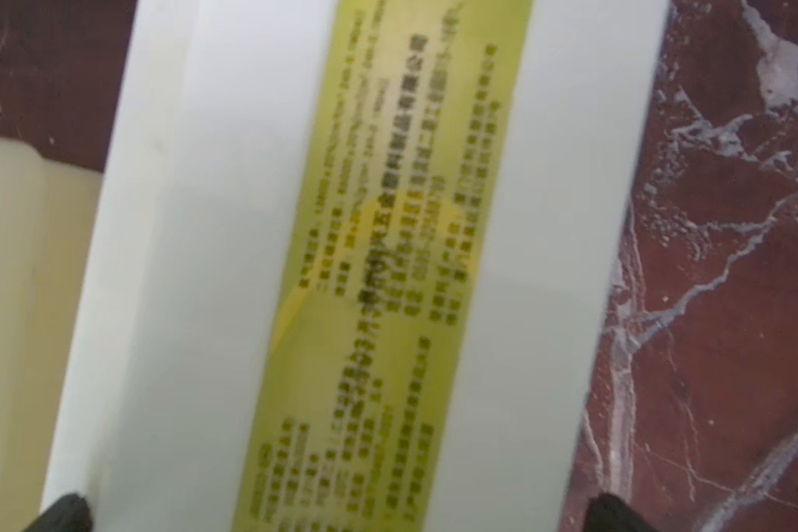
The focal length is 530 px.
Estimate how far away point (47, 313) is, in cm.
12.0
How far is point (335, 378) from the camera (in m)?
0.08
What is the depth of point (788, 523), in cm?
17.6
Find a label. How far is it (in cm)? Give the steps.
Location: (434, 5)
Edges: (277, 310), (460, 348)
Apparent span = √((460 − 277)² + (348 − 310)²) = 187 px
True span ≈ 3.0 cm
Depth = focal length × true span ÷ apparent span = 530 × 3.0 ÷ 187 = 8.5 cm
